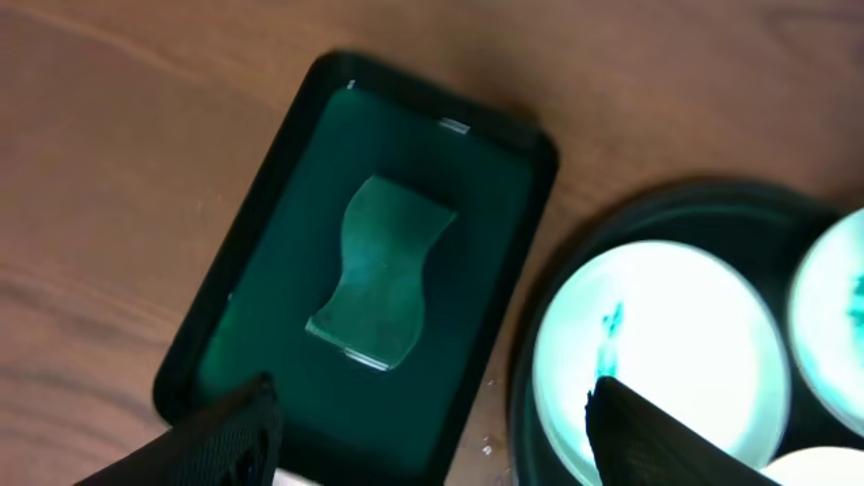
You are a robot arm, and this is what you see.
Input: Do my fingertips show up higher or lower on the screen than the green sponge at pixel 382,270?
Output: lower
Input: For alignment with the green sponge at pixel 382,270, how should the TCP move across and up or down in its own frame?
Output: left: 37 mm, down: 78 mm
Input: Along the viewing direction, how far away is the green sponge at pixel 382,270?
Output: 303 mm
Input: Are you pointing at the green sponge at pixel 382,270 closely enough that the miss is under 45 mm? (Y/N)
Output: N
